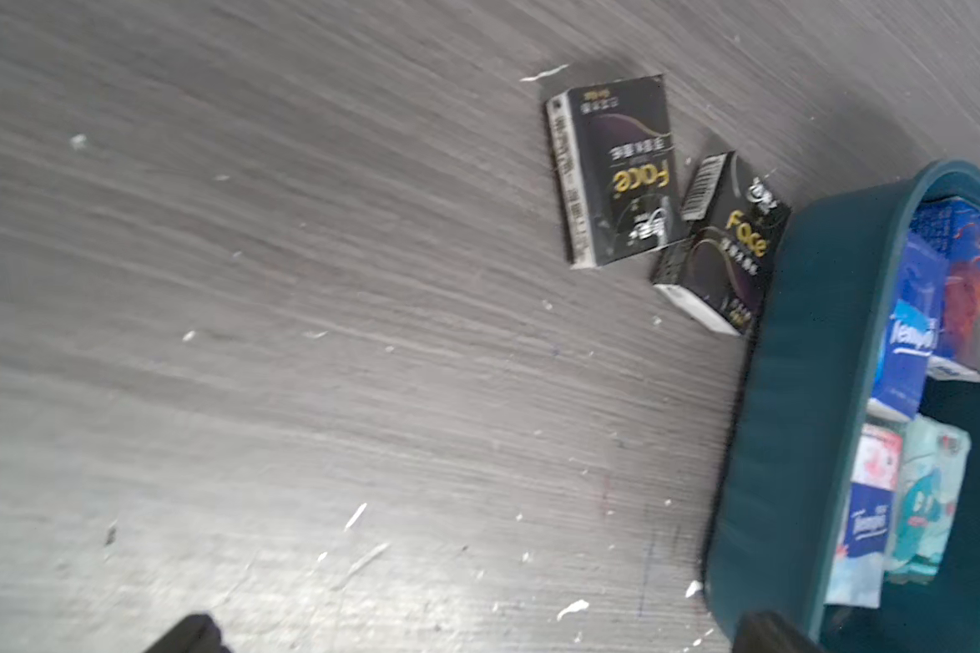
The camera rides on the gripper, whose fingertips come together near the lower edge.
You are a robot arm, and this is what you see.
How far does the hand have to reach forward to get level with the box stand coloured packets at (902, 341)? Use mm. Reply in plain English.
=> About 150 mm along the axis.
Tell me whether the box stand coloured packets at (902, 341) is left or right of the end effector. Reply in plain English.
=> Right, judging by the image.
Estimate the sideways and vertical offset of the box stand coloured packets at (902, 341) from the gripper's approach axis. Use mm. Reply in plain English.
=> Shift 187 mm to the right and 24 mm down.
